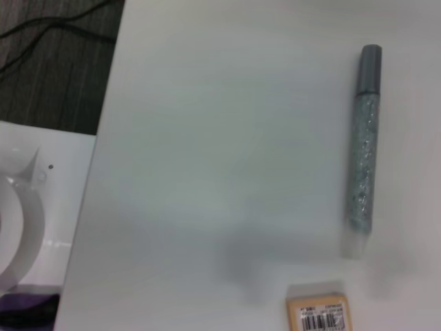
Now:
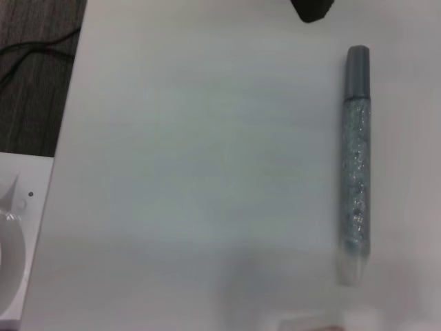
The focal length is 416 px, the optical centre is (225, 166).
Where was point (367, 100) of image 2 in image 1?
[377, 95]
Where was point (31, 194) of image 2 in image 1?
[51, 166]
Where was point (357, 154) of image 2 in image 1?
[365, 144]
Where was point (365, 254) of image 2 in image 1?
[367, 232]
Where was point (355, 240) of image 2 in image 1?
[359, 219]
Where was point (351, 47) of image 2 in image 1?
[365, 46]
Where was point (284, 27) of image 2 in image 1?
[305, 24]
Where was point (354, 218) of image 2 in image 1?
[359, 200]
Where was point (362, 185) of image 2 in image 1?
[367, 171]
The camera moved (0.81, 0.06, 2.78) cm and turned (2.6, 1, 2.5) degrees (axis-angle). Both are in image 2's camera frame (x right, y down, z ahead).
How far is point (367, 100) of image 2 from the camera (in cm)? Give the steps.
In image 1: (377, 95)
Lens distortion: small
Without the rotation = (377, 95) rotated by (-2.6, -1, -2.5) degrees = (365, 108)
Disparity in y = 108 − 100 = 8 px, too small to triangulate
Estimated depth ≈ 22.7 cm
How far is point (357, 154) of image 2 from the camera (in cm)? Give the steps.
In image 1: (365, 144)
Lens distortion: small
Without the rotation = (365, 144) rotated by (-2.6, -1, -2.5) degrees = (356, 157)
Disparity in y = 157 − 154 = 3 px, too small to triangulate
Estimated depth ≈ 21.9 cm
